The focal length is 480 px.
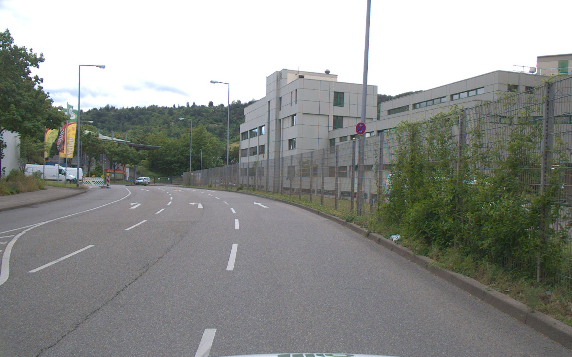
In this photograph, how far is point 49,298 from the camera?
6.05 m

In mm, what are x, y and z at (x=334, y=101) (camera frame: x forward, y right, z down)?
(77710, 7070, -11497)

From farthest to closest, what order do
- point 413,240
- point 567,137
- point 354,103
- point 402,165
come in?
point 354,103
point 402,165
point 413,240
point 567,137

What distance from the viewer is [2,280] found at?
7.18 metres

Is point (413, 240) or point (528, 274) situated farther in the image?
point (413, 240)

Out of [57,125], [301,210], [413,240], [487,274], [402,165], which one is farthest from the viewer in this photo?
[57,125]

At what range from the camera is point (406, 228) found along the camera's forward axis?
33.3 ft

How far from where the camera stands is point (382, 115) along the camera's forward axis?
2687 inches

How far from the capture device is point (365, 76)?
16.3m

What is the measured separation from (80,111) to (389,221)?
40973mm

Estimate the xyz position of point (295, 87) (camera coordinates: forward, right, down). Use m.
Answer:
(73.67, 0.71, -12.96)

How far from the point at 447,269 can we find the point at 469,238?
870mm

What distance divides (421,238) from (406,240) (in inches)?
13.2

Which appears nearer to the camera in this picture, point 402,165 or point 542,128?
point 542,128

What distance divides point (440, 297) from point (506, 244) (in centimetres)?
141

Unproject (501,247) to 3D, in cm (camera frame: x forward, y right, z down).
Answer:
(687, 301, 97)

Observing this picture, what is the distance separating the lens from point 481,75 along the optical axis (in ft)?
162

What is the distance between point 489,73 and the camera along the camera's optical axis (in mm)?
48286

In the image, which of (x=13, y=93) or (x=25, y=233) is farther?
(x=13, y=93)

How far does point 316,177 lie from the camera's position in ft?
75.8

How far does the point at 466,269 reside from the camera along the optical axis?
7.32m

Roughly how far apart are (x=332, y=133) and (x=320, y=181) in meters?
50.8

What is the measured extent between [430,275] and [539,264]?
1824 millimetres
